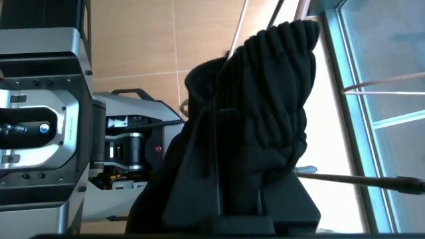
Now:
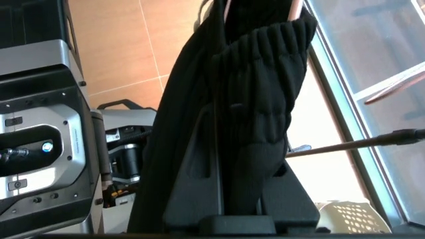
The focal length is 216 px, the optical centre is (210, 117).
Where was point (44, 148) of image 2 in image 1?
[41, 128]
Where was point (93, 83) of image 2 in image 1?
[113, 68]
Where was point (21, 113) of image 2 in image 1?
[26, 92]
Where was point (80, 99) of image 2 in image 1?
[83, 88]
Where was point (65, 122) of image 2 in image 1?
[63, 108]
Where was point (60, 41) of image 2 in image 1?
[73, 29]
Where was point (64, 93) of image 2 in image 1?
[69, 80]
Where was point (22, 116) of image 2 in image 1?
[27, 95]
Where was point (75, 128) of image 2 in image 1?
[72, 115]
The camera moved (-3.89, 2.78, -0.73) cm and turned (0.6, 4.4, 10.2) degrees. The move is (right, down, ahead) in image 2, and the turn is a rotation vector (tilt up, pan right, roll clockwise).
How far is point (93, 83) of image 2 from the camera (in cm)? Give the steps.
Match in image 1: (113, 68)
Lens distortion: small
Without the rotation = (113, 68) rotated by (-0.6, -4.4, -10.2) degrees = (85, 89)
Parallax in x = 85 - 93 = -8 px, too small to triangulate
Estimated depth ≈ 123.4 cm
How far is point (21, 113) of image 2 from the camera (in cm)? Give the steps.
Match in image 1: (26, 92)
Lens distortion: small
Without the rotation = (26, 92) rotated by (-0.6, -4.4, -10.2) degrees = (-6, 129)
Parallax in x = -6 - 21 = -27 px
Pixels from centre = -6 - 210 = -216 px
Depth = (focal length · move right - pixels from centre · move ahead) / parallax = (216 · (-3.89) - (-216) · (-0.73)) / (-27) = (-840.24 - 157.68) / (-27) = -997.92 / (-27) = 37.0 cm
